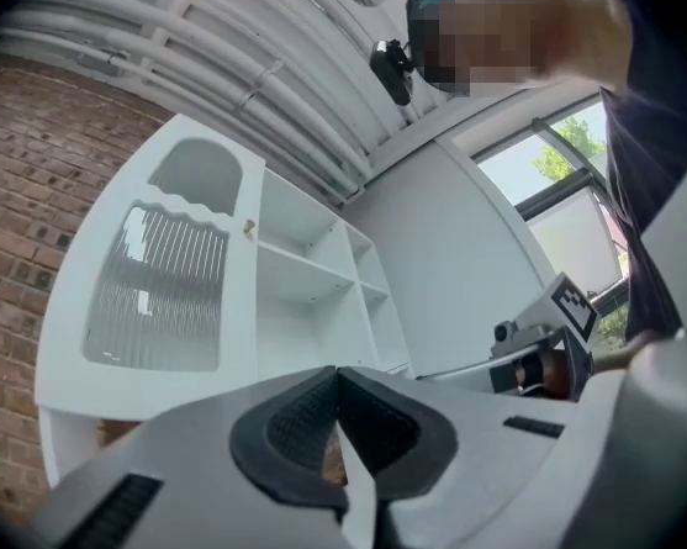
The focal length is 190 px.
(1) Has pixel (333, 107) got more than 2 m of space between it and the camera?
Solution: No
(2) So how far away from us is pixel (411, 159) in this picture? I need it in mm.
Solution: 1403
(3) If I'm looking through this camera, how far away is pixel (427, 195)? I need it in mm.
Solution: 1240
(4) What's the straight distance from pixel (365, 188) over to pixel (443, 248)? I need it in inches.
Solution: 37.0
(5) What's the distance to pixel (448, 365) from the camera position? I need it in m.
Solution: 0.892
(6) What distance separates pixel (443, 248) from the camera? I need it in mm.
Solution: 1087
